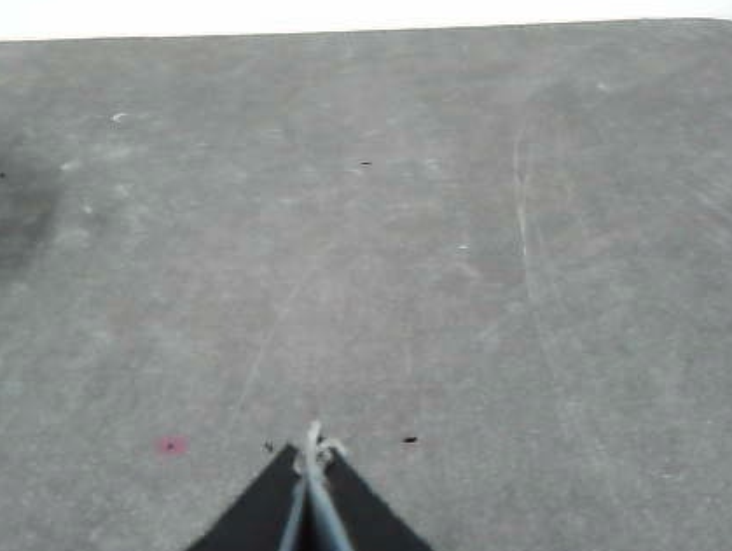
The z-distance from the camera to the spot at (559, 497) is 26.8 centimetres.
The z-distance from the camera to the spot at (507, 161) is 49.3 centimetres.
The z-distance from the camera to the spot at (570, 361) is 33.0 centimetres.
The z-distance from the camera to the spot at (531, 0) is 71.9 centimetres.
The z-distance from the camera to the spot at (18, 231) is 41.3 centimetres.
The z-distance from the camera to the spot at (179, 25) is 70.1 centimetres.
